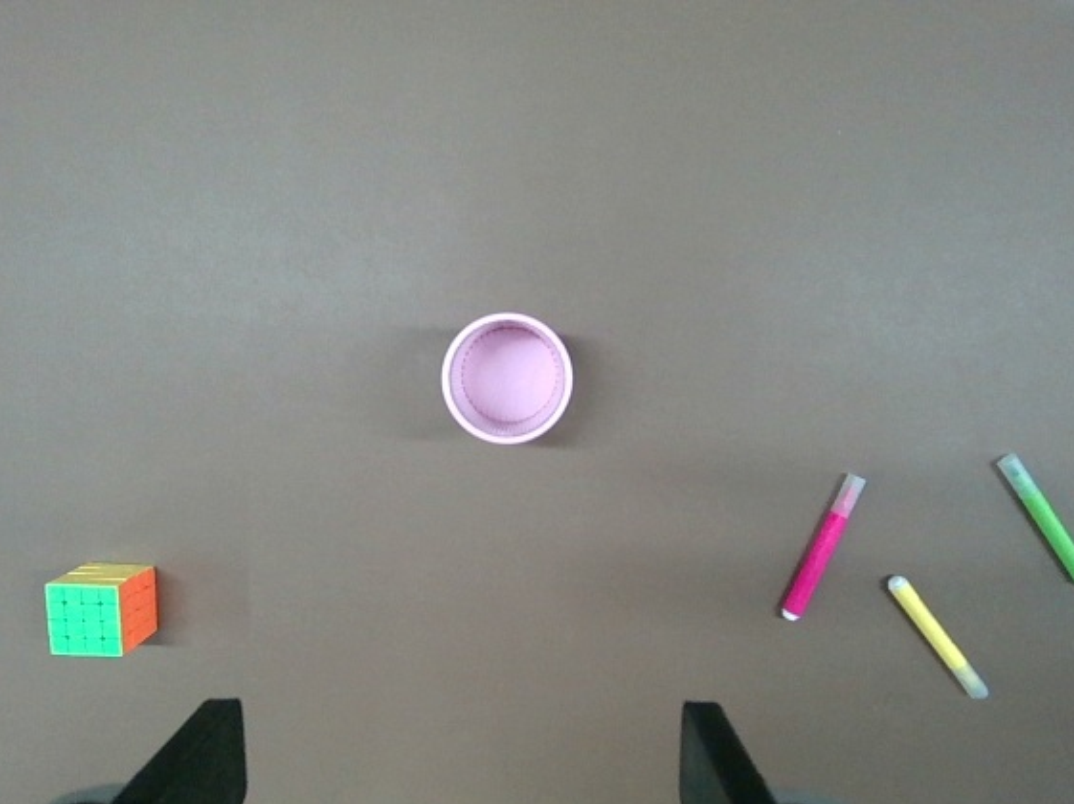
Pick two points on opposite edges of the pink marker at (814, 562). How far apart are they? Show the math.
Actual span ≈ 13.3 cm
Opposite edges: (787, 619), (858, 476)
Span in pixels = sqrt((858 - 787)^2 + (619 - 476)^2) = 160 px
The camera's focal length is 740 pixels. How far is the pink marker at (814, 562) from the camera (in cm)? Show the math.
Depth = focal length * actual span / span in pixels = 740 * 13.3 / 160 = 61.5 cm
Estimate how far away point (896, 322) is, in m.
0.598
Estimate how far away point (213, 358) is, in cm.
61.3
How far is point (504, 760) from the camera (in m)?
0.663
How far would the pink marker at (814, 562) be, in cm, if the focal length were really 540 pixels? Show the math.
Depth = focal length * actual span / span in pixels = 540 * 13.3 / 160 = 44.9 cm
